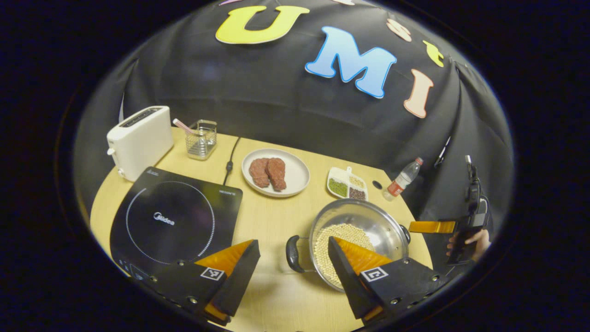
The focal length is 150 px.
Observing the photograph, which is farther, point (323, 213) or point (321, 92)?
point (321, 92)

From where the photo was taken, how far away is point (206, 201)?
252 mm

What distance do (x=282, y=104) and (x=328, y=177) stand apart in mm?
366

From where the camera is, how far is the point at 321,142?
0.659m

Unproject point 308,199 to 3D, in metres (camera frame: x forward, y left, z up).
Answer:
(0.416, -0.042, -0.102)

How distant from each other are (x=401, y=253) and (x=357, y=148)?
580 millimetres

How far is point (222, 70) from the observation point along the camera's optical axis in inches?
15.71

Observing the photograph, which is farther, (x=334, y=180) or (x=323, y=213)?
(x=334, y=180)

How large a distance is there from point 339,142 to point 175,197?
669 mm

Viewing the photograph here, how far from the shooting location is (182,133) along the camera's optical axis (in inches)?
19.50

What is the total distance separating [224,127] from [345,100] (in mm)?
536

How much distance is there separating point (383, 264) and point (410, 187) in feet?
3.303

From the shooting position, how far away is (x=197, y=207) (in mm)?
232

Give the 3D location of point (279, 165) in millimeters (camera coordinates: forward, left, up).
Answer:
(469, 47, 12)

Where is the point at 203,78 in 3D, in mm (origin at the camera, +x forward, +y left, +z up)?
(400, 370, 417)

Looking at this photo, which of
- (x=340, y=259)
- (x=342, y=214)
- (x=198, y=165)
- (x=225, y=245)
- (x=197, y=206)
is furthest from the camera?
(x=198, y=165)

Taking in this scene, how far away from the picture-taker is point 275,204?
36.7 cm

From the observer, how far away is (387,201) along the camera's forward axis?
526 millimetres

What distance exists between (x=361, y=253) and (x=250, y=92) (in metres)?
0.618

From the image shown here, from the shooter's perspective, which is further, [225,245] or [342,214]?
[342,214]

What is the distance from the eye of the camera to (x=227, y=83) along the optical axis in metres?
0.443

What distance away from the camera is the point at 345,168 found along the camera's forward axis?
0.643 metres

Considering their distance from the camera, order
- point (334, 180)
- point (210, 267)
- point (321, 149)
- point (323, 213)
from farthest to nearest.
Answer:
point (321, 149) > point (334, 180) > point (323, 213) > point (210, 267)
